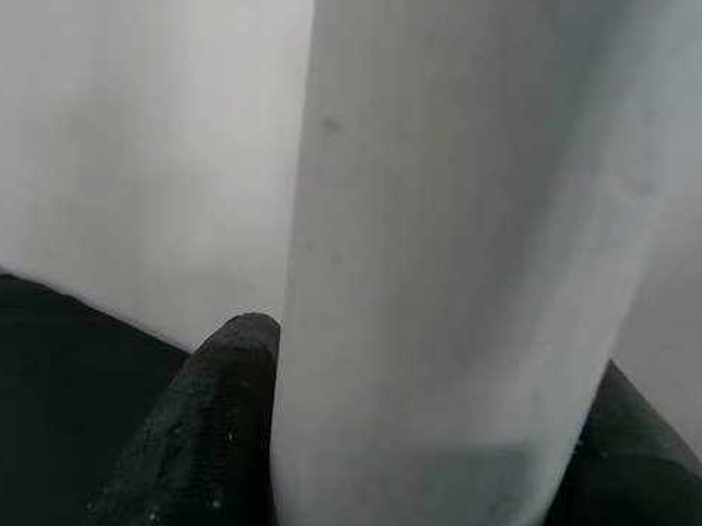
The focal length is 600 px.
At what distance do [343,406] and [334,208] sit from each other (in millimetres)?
19

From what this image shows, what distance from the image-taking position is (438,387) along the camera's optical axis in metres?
0.056

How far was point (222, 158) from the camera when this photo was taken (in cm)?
43.1

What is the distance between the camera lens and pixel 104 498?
61 millimetres

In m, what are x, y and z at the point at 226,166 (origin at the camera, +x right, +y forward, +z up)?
(-0.090, 0.432, 0.070)

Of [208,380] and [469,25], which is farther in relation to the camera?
[208,380]

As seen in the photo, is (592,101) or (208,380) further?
(208,380)

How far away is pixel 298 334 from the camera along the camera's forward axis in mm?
61

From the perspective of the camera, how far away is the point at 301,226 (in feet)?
0.199

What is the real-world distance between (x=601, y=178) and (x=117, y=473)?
0.057 meters

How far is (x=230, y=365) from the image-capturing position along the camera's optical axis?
7.5cm

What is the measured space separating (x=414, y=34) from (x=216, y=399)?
0.146 feet

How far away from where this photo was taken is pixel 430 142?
5.4cm

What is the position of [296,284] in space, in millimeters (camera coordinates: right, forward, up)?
(-6, 61, -2)

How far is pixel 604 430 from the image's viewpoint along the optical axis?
0.212ft

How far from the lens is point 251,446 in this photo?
0.214 ft

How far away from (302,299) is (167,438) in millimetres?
21

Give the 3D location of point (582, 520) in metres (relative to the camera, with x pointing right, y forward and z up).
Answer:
(0.023, 0.061, -0.026)

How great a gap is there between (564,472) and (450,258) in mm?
28

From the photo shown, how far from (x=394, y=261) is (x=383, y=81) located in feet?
0.054
